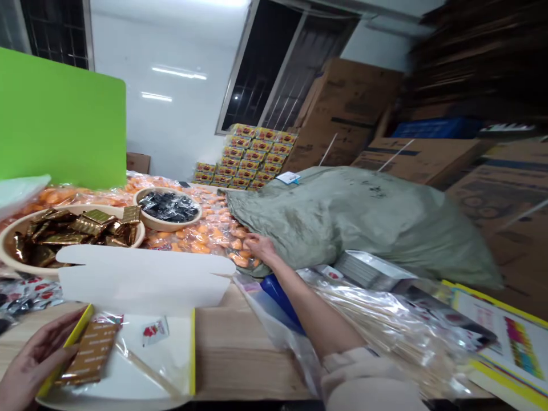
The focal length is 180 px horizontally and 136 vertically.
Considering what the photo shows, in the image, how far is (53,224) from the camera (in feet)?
0.912

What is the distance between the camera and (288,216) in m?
0.745

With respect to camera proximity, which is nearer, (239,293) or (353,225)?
(239,293)

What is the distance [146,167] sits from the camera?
1657mm

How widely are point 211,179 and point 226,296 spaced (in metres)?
1.665

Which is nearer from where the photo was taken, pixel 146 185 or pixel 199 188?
pixel 146 185

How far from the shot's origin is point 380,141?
230.5 centimetres

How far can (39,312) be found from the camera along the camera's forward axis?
18.9 centimetres

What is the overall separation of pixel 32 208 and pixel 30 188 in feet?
0.257

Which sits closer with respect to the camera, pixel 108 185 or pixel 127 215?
pixel 127 215

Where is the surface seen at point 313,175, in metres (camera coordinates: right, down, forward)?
(0.167, -0.190, 1.011)

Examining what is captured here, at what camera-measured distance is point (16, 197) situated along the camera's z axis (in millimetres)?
256

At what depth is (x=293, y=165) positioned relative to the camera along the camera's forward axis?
2.187 meters

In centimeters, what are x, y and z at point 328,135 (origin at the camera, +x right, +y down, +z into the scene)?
(47.5, -91.2, 212.1)

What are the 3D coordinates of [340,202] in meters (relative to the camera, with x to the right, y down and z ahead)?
(0.193, -0.012, 0.711)

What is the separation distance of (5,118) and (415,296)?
1.651 m

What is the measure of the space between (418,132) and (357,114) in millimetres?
587

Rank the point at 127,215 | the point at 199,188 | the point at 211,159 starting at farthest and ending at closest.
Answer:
1. the point at 211,159
2. the point at 199,188
3. the point at 127,215

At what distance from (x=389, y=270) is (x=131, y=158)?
2220mm

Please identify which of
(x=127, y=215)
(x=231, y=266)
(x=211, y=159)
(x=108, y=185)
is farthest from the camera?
(x=211, y=159)

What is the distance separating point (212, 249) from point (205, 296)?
0.251m

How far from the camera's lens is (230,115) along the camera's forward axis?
208.2cm

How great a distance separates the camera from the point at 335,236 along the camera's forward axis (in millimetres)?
645
